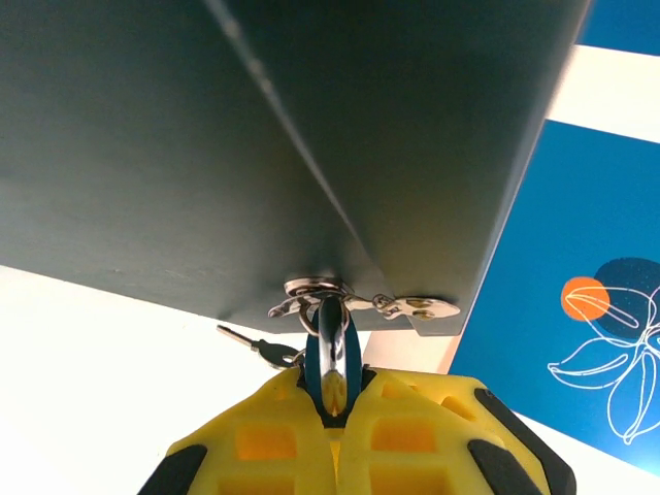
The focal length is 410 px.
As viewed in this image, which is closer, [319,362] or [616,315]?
[319,362]

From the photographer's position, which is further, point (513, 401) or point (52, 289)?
point (513, 401)

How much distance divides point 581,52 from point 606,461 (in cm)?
57.5

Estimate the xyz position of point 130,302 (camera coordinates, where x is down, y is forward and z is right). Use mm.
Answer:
(23, 163, -81)

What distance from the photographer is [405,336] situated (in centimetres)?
65.5

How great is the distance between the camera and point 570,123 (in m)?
0.580

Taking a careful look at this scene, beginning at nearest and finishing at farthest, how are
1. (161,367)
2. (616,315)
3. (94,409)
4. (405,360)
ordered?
(94,409), (161,367), (616,315), (405,360)

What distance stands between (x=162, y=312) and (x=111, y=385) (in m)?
0.035

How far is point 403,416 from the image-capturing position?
0.236 ft

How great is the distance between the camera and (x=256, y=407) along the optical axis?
0.245 feet

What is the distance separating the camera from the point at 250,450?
66 mm

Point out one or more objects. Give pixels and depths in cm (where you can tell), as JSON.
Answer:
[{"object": "key", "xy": [256, 348]}, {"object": "small blue padlock", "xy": [332, 356], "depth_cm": 7.9}]

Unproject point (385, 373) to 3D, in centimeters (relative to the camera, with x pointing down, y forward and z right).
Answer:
(2.8, 8.9, 1.2)

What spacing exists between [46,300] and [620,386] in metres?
0.664

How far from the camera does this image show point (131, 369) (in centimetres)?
17.6

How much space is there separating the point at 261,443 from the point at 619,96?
2.252 feet

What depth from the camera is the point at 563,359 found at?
22.56 inches

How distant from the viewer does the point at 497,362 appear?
605mm
